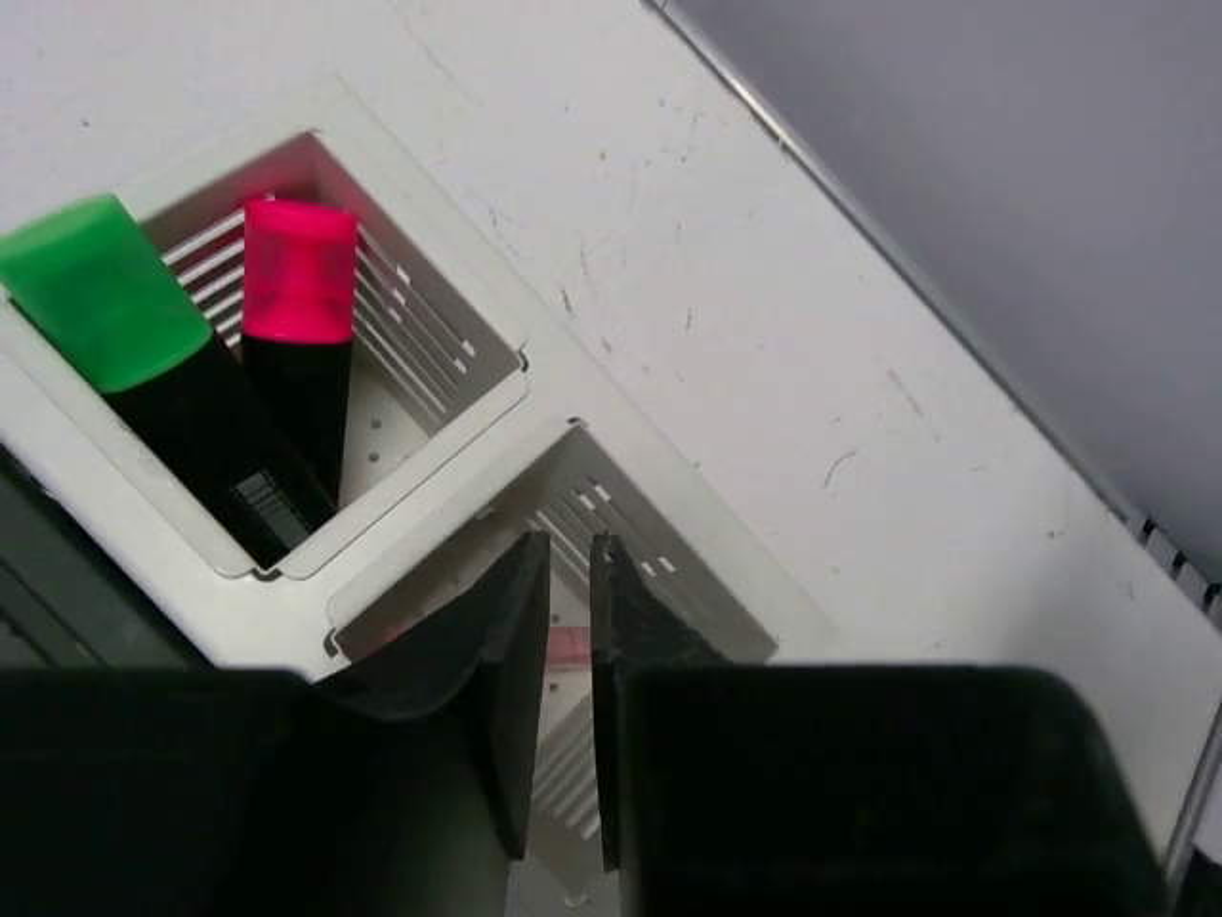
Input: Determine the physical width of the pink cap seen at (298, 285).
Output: Roughly 0.024 metres.
